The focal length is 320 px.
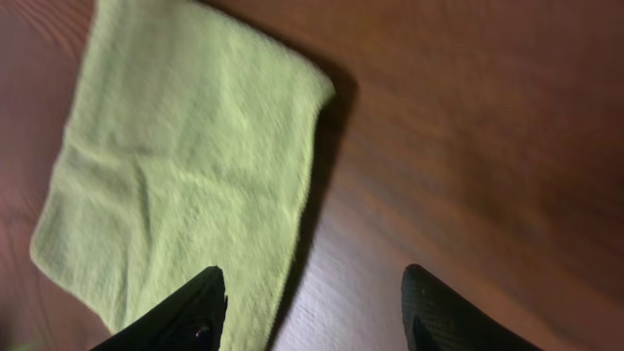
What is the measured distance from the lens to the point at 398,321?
6.57 inches

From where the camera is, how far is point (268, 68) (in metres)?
0.219

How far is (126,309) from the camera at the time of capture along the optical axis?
0.263 metres

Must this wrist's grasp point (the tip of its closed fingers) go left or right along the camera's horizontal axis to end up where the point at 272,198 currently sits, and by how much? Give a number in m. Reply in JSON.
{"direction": "left", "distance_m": 0.024}

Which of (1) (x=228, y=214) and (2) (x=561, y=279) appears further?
(1) (x=228, y=214)

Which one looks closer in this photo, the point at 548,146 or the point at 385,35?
the point at 548,146

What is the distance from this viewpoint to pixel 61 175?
33.2 cm

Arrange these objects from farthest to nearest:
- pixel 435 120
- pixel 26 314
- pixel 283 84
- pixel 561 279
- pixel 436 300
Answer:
pixel 26 314 > pixel 283 84 > pixel 435 120 > pixel 561 279 > pixel 436 300

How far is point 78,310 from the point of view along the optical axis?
11.68 inches

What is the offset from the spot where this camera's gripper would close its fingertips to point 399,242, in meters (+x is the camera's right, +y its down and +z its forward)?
(0.049, 0.002, 0.076)

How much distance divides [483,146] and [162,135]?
237mm

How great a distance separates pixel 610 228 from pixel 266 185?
0.175m

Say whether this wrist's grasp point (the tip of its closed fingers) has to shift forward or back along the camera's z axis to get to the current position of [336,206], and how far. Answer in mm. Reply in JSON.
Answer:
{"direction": "forward", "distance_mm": 94}

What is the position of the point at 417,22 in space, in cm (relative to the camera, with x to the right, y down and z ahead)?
(6.1, -8.5, 17.7)

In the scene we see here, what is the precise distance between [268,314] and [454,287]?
112 mm

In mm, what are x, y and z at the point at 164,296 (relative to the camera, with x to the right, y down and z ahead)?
(-110, 94, 240)

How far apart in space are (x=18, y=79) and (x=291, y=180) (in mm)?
433

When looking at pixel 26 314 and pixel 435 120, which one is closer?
pixel 435 120

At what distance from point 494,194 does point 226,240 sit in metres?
0.168

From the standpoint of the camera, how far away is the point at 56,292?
318 millimetres

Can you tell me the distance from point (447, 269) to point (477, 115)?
0.079 metres

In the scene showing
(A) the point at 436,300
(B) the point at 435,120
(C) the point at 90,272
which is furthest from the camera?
(C) the point at 90,272

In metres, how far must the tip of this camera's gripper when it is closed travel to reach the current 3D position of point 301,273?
0.104

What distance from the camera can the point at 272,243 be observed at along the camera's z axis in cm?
20.4

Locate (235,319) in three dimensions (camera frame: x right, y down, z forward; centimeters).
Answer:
(-4.9, 9.7, 21.0)

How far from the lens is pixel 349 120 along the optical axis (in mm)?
191

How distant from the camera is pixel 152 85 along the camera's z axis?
27.8 centimetres
